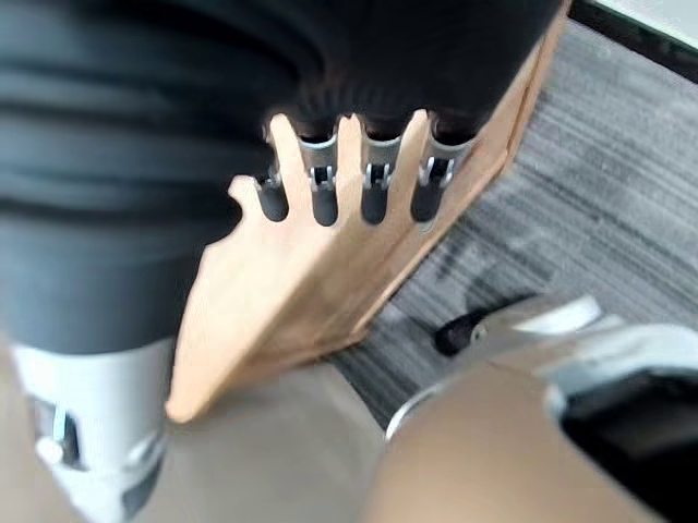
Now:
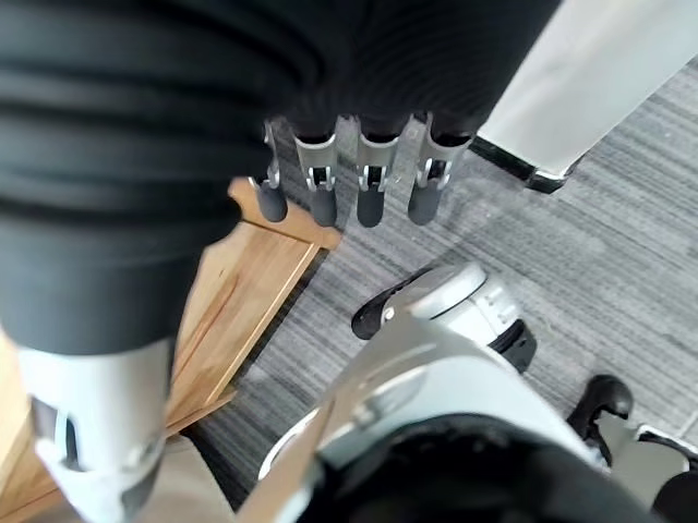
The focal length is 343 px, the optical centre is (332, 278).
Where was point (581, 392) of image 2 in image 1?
out of view
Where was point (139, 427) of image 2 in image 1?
on the gripper
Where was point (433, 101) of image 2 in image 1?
on the gripper
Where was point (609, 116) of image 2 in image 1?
out of view
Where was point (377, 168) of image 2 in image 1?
on the gripper
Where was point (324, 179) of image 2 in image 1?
on the gripper
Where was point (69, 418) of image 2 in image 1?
on the gripper
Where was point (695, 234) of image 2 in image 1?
out of view
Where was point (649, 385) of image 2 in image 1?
out of view
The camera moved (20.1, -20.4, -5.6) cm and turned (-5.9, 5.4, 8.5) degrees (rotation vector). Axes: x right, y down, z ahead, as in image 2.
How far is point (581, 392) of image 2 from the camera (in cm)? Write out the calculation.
Same point in image 1: out of view, so can't triangulate
Depth ≈ 57.3 cm
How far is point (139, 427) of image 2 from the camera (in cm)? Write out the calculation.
Same point in image 1: it moves with the camera, so can't triangulate
Depth ≈ 7.2 cm
